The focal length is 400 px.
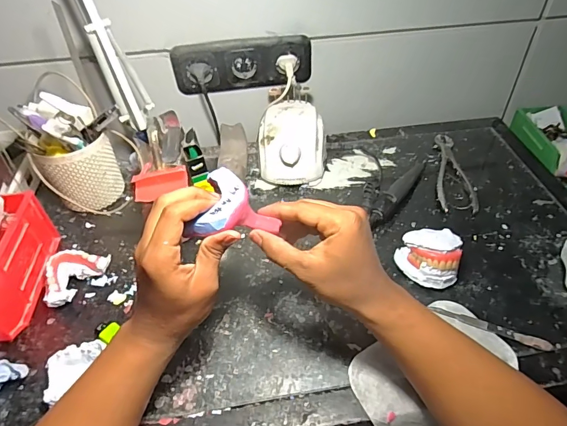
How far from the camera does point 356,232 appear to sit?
1.163 feet

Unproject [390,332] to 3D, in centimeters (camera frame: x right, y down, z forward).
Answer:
(9.8, 10.9, 36.3)

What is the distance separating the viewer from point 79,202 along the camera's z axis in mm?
590

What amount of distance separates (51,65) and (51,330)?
383 mm

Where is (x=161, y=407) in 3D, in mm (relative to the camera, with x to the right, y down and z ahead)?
(-121, 194, 413)

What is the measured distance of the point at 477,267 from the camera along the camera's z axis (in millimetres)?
507

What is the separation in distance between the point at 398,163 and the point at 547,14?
36.0 centimetres

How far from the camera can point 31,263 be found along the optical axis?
1.689 feet

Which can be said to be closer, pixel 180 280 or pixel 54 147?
pixel 180 280

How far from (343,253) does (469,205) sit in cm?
32.2

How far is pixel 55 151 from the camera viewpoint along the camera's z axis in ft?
1.803

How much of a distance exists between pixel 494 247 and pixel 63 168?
1.905 ft

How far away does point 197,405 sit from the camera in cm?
41.3

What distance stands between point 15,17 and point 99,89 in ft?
0.428

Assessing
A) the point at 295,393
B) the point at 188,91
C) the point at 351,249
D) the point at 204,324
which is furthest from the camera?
the point at 188,91

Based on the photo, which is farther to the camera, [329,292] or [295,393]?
[295,393]

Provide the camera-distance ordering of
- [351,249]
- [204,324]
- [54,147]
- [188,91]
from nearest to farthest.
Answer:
[351,249] < [204,324] < [54,147] < [188,91]

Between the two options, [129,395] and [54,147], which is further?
[54,147]

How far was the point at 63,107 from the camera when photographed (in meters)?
0.500

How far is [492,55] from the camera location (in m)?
0.703

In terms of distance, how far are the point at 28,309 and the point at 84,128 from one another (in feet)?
0.759

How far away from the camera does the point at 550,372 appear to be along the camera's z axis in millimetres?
408

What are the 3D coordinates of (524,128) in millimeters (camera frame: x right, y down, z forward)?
(446, -156, 718)
